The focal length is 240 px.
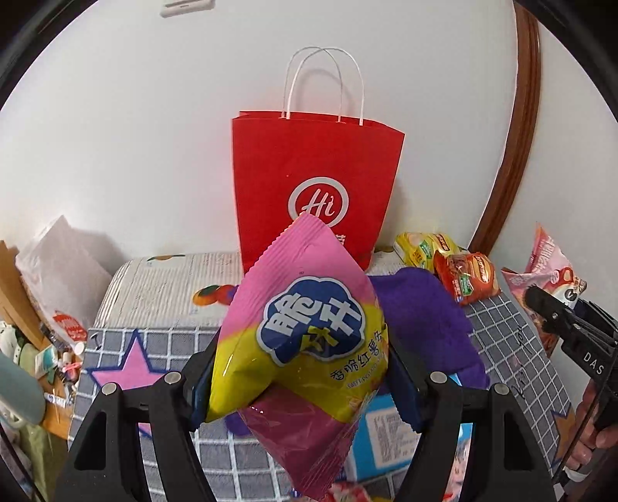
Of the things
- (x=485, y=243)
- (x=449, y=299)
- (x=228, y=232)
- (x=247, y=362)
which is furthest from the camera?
(x=485, y=243)

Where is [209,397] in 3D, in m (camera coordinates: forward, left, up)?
(0.071, 0.034, -0.046)

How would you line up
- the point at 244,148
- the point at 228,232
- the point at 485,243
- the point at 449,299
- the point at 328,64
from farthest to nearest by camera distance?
the point at 485,243 → the point at 228,232 → the point at 449,299 → the point at 328,64 → the point at 244,148

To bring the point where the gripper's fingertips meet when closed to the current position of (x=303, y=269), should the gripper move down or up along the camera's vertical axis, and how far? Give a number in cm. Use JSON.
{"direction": "up", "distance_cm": 3.4}

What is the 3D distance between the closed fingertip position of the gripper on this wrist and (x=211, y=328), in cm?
24.4

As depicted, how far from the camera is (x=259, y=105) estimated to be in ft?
1.016

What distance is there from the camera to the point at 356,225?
1.161 feet

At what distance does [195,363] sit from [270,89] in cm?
38.5

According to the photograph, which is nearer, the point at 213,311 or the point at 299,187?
the point at 299,187

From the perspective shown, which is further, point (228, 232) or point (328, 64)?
point (228, 232)

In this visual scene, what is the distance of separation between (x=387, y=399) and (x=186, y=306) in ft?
1.060

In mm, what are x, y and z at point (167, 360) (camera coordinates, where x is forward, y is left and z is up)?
(274, 192, -130)

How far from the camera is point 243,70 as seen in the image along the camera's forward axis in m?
0.262

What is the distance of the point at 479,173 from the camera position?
474mm

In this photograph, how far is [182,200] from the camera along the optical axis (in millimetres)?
384

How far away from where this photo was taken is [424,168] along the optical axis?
1.455 feet

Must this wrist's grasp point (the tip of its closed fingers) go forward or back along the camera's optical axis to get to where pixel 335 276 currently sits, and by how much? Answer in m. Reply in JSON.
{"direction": "back", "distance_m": 0.041}

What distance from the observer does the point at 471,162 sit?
44.8cm

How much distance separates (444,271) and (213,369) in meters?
0.454

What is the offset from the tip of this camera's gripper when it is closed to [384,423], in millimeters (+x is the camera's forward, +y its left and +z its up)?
(64, -81, -123)

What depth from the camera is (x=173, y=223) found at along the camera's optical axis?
0.405 meters

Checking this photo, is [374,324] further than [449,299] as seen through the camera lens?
No

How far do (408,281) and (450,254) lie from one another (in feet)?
0.545

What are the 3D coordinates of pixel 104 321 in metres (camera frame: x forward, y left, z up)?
(0.294, 0.348, -0.092)

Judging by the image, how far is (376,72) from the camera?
294 millimetres

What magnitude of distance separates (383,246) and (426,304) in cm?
19.4
